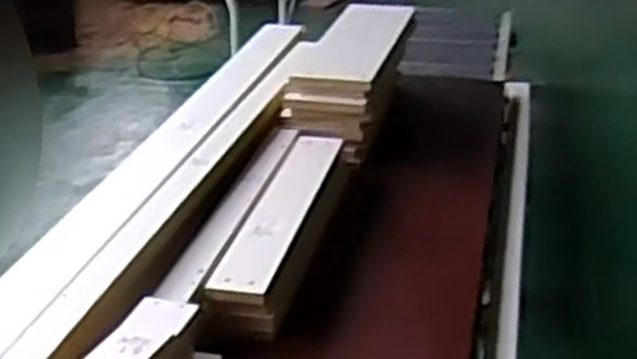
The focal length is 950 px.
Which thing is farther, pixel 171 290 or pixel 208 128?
pixel 208 128

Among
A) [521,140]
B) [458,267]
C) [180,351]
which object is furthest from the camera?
[521,140]

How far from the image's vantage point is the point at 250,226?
1.334 m

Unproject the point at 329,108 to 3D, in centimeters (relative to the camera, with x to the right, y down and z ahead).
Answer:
(1.8, -11.9, 162.8)

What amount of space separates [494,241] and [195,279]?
0.522 meters

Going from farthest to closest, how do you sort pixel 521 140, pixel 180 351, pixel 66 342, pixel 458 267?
pixel 521 140
pixel 458 267
pixel 180 351
pixel 66 342

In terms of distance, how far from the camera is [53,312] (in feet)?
3.552

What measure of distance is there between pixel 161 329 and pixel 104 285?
0.427ft

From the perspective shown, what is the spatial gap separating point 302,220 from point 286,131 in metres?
0.334

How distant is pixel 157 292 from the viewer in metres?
1.174

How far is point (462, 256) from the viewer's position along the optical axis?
1.338 meters

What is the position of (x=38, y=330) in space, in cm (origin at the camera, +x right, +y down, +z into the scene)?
(-31.4, 16.9, 104.5)

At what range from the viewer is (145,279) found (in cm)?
116.3

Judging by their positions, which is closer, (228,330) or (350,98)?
(228,330)

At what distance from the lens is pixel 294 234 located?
4.345 ft

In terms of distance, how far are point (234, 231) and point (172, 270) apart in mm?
125

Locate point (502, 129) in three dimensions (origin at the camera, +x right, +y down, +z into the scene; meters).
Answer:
(0.358, -0.095, 1.882)

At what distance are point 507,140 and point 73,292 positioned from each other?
1.004 meters

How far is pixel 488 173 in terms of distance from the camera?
175.4 centimetres

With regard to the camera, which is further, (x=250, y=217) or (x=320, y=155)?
(x=320, y=155)

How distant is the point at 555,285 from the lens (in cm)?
283.8

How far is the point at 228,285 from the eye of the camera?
1186mm

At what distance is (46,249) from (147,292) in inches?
7.16
